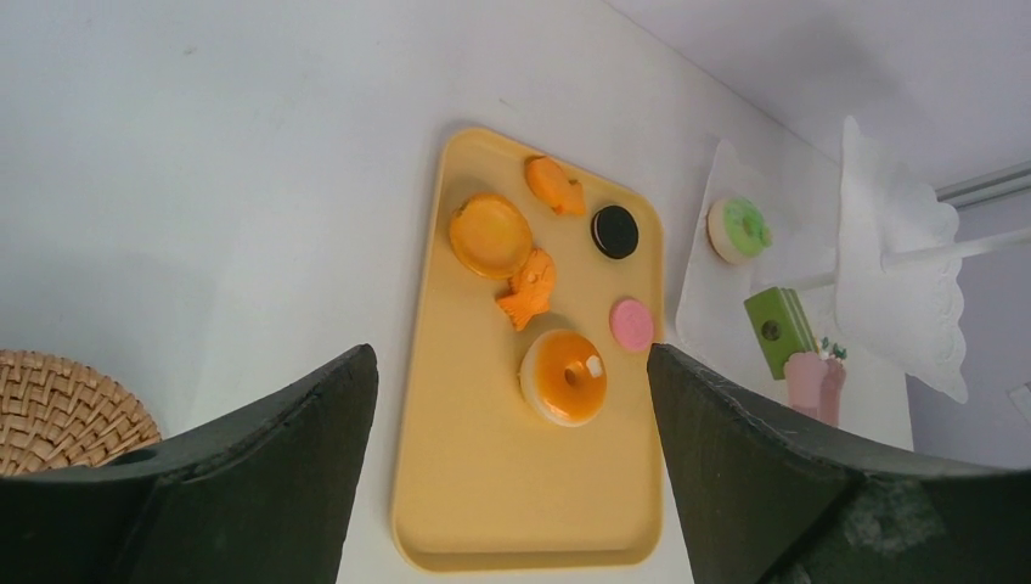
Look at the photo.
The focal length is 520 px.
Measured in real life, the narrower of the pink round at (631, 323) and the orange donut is the pink round.
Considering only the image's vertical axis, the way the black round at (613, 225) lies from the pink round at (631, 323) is up.
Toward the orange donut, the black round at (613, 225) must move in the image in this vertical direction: down.
